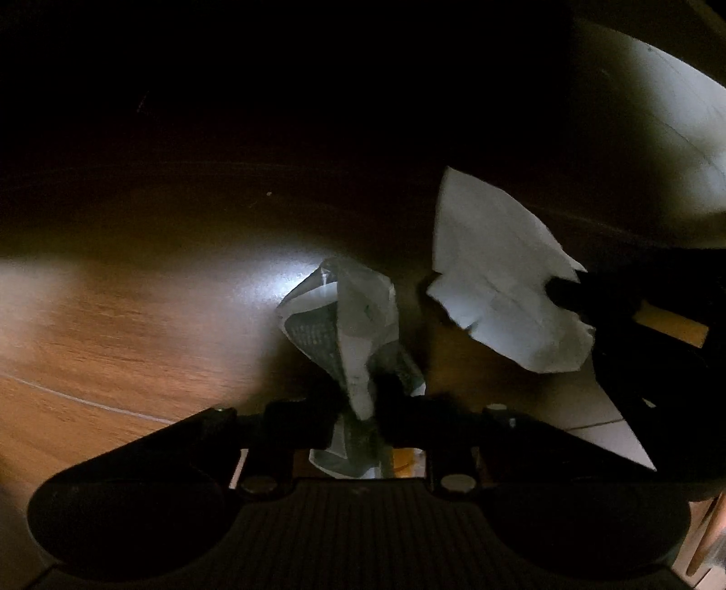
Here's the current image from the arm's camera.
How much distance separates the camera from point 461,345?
0.185m
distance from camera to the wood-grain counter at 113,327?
0.164m
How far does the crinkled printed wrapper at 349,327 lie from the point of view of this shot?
0.122m
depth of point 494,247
0.163m
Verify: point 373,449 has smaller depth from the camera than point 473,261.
Yep
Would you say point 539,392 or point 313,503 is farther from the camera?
Point 539,392
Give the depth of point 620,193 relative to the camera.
0.193m
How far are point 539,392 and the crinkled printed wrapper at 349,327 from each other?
0.147m
